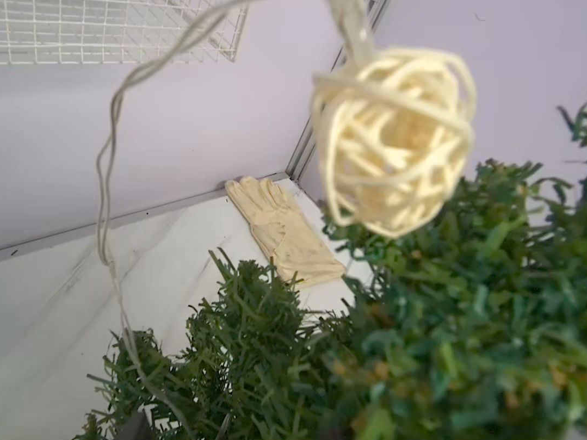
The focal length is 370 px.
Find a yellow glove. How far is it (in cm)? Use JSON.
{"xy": [295, 249], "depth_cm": 64.3}
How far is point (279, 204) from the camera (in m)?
0.710
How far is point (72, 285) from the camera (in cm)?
46.8
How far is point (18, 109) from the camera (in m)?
0.391
